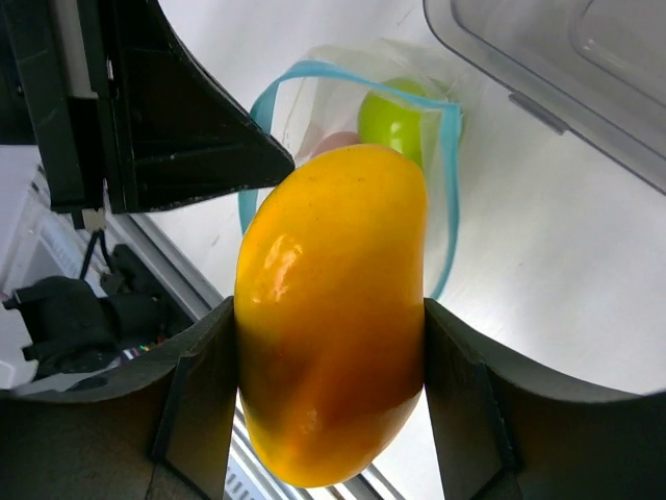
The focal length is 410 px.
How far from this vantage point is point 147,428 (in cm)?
6.9

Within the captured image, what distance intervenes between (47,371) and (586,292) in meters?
0.433

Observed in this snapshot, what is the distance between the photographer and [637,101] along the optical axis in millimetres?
264

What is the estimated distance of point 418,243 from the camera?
11.8 centimetres

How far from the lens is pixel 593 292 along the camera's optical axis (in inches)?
11.08

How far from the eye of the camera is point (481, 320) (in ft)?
1.040

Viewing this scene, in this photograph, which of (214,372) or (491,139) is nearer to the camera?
(214,372)

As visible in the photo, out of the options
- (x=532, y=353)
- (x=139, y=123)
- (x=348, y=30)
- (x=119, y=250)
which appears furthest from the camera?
(x=119, y=250)

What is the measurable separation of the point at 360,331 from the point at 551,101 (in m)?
0.176

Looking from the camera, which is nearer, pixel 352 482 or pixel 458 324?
pixel 458 324

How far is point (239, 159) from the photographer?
0.188 meters

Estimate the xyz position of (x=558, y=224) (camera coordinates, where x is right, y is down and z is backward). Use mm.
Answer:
(158, -21, -290)

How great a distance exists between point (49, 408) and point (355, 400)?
0.263 feet

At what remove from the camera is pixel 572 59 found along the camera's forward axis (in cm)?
28.0

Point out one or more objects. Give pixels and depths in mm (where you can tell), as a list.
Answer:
- orange-yellow mango (333, 323): 109 mm
- zipper (451, 176)
- green fruit (393, 123): 269 mm

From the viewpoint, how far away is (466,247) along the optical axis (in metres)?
0.319

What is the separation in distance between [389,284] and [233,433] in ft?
1.295

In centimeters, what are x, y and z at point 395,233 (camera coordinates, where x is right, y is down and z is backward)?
(1.6, -0.6, -11.1)
